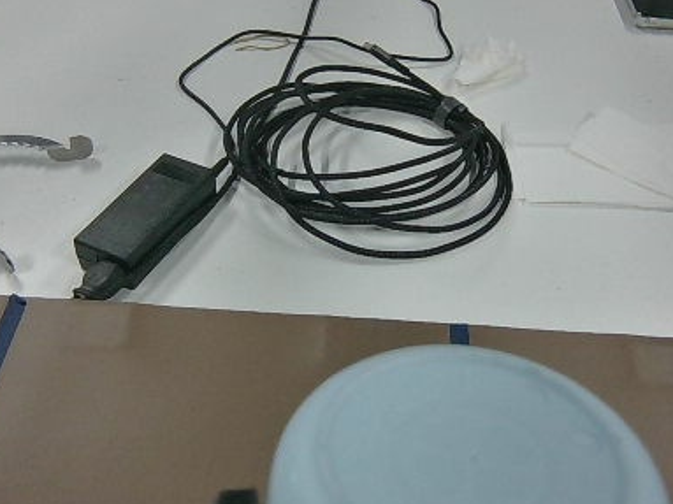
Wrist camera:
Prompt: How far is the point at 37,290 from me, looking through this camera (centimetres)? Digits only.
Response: 55.7

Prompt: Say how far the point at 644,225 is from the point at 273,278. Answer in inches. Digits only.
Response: 11.2

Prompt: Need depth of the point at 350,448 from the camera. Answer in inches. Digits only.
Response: 4.6

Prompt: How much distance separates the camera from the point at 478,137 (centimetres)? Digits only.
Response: 65.9

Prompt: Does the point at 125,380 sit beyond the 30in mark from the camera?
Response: nope

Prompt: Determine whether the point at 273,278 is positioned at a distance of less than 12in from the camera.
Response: nope

